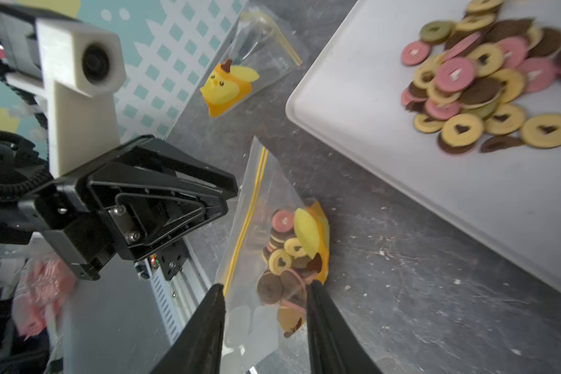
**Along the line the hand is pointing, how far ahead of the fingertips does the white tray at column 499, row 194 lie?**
111 millimeters

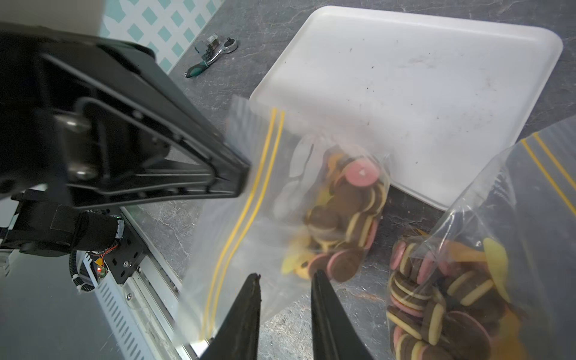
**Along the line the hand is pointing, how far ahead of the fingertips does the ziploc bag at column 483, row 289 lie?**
46 millimeters

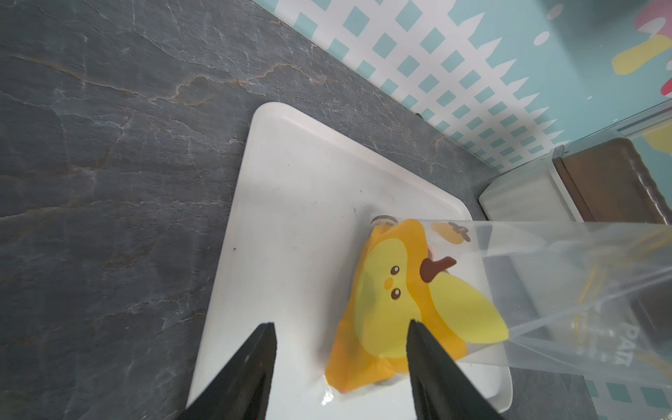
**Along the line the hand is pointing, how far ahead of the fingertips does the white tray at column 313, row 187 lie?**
156 millimeters

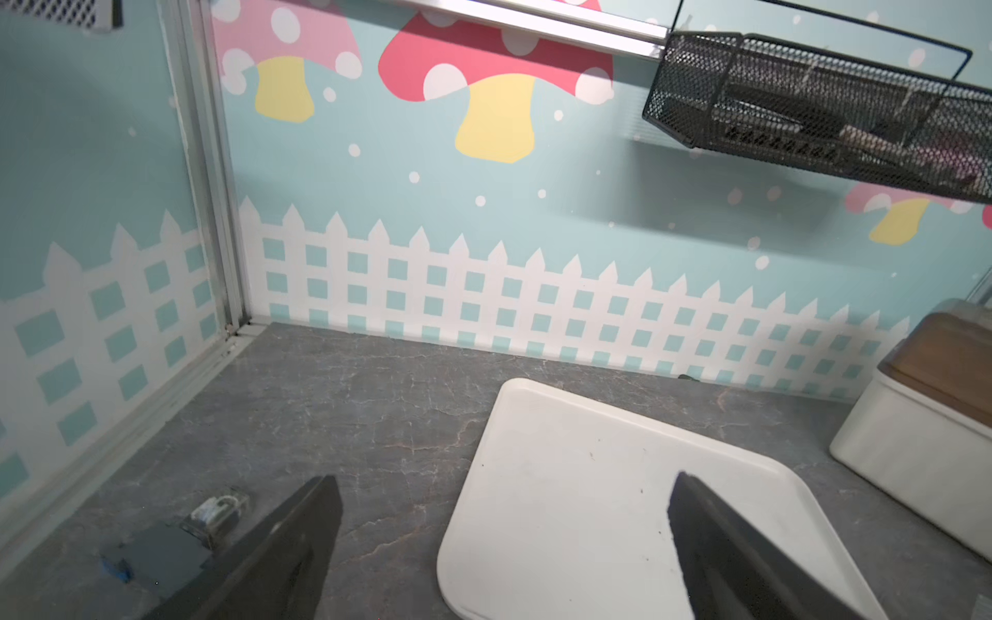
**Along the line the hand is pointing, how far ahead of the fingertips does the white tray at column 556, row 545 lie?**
120 millimeters

